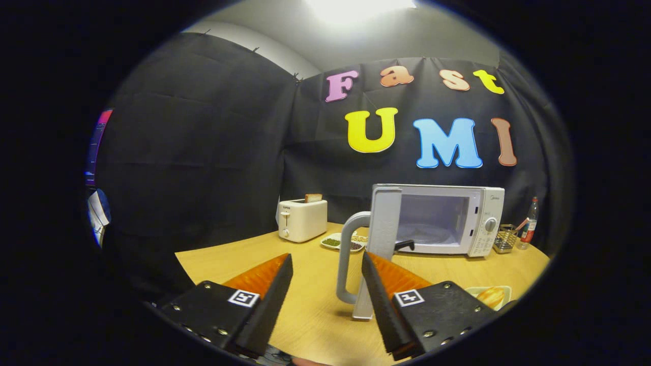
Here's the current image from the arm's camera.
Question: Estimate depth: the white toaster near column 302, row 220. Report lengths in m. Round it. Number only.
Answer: 0.57

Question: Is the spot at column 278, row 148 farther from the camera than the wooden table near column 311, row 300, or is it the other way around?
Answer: spot at column 278, row 148

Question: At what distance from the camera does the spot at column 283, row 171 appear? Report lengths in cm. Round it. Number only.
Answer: 105

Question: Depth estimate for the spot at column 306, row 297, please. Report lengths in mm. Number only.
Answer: 263

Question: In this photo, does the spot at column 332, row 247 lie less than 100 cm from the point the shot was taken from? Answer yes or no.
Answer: Yes.

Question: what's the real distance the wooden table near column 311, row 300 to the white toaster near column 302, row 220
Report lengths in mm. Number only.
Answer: 342

